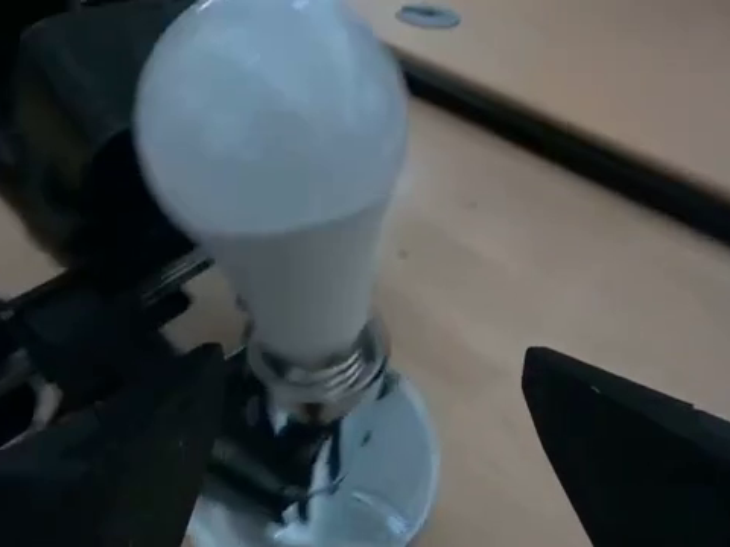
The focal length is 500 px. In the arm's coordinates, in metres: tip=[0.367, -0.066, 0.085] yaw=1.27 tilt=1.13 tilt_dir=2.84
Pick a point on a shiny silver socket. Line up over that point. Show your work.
Shiny silver socket: pixel (321, 374)
Spot straight below the gripper: (354, 510)
Error right in the picture ≈ -0.012 m
Error up in the picture ≈ 0.016 m
Picture right, in the arm's axes = (cos(yaw), sin(yaw)) = (cos(1.27), sin(1.27)) = (0.296, 0.955)
Picture up, in the arm's axes = (-sin(yaw), cos(yaw)) = (-0.955, 0.296)
Move = error right × picture right + error up × picture up = -0.012 × (0.296, 0.955) + 0.016 × (-0.955, 0.296) = (-0.019, -0.007) m
Goal = tip + move = (0.367, -0.066) + (-0.019, -0.007) = (0.348, -0.073) m
Length of the move = √((-0.019)² + (-0.007)²) = 0.02025 m
Lined up to begin with (within 0.02 m)? 0.02025 ≥ 0.02, so no
